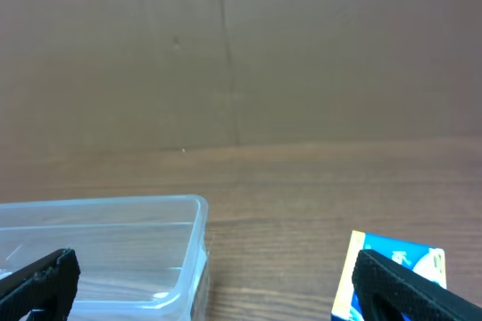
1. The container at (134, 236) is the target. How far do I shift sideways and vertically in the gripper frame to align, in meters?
left by 0.089 m / down by 0.146 m
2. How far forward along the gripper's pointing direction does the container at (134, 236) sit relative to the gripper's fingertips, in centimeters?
approximately 19.1 cm
